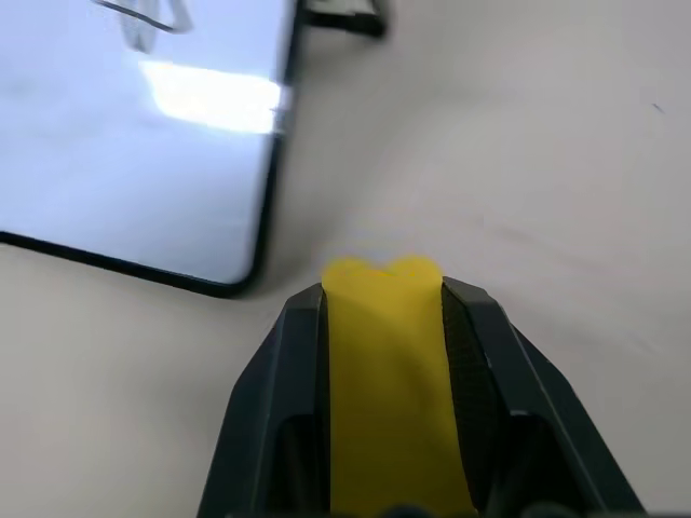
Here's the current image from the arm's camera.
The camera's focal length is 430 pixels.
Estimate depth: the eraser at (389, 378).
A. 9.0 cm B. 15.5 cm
A. 9.0 cm
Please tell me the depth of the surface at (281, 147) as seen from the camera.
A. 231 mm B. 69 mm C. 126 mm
C. 126 mm
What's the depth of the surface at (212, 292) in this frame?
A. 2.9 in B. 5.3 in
B. 5.3 in
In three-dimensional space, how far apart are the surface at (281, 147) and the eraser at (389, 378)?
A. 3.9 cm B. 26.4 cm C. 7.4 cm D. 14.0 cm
C. 7.4 cm
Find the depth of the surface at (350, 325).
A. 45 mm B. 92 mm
B. 92 mm
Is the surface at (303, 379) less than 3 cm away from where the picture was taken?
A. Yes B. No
B. No
